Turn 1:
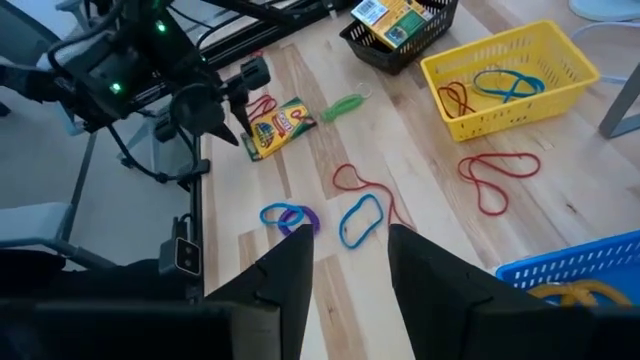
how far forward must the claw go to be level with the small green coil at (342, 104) 41.6 centimeters more.
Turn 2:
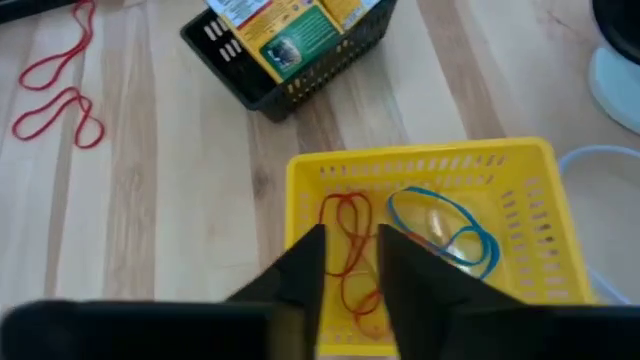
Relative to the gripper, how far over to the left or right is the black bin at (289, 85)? Probably 3.4 centimeters to the left.
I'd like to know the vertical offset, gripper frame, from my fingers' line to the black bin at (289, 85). I'd say 3.8 centimeters up.
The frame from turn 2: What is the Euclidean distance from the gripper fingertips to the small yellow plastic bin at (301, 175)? It measures 10.7 centimeters.
